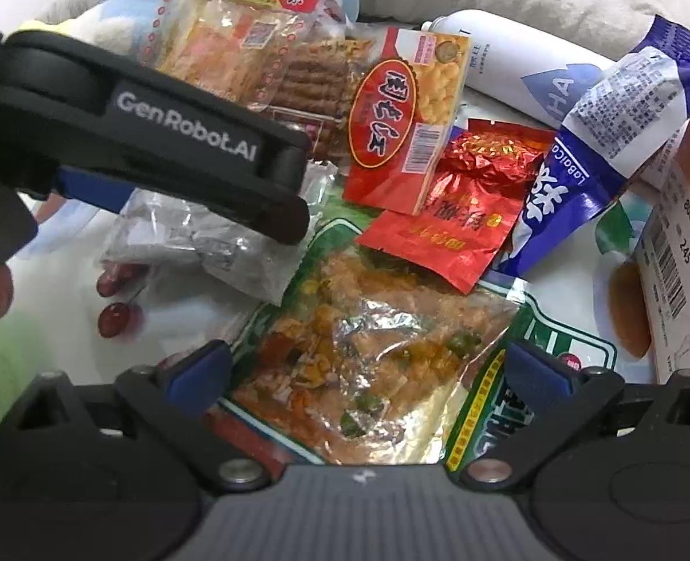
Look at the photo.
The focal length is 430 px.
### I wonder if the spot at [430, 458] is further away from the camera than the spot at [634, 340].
no

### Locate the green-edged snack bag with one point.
[371, 350]

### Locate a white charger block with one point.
not in this picture

